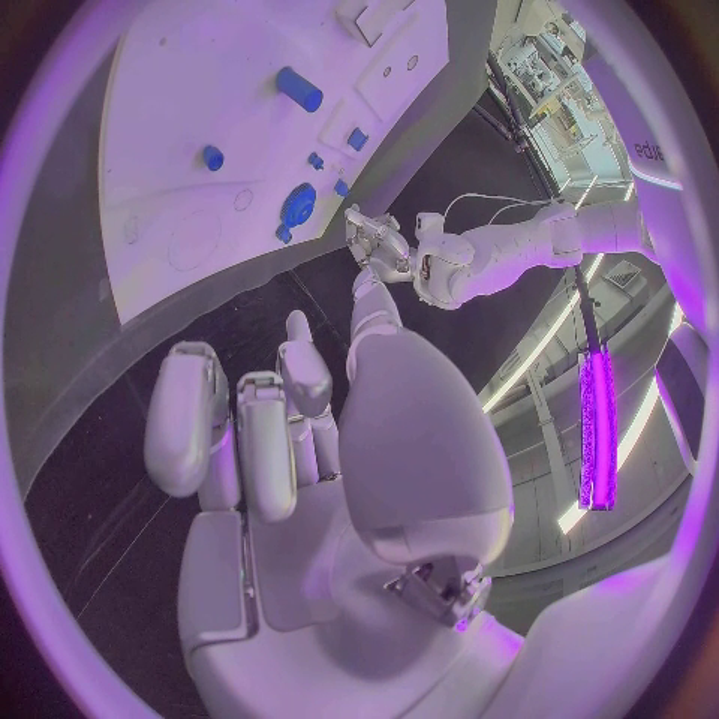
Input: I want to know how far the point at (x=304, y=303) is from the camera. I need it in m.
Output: approximately 0.867 metres
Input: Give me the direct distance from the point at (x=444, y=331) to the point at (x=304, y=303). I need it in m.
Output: approximately 0.762 metres
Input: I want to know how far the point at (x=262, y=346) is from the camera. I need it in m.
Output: approximately 0.745 metres
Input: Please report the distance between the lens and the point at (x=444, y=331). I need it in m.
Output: approximately 1.074 metres
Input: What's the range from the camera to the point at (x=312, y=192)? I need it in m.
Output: approximately 0.253 metres
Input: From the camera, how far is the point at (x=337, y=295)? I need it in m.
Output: approximately 0.942 metres
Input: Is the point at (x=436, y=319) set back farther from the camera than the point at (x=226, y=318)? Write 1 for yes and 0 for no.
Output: 1
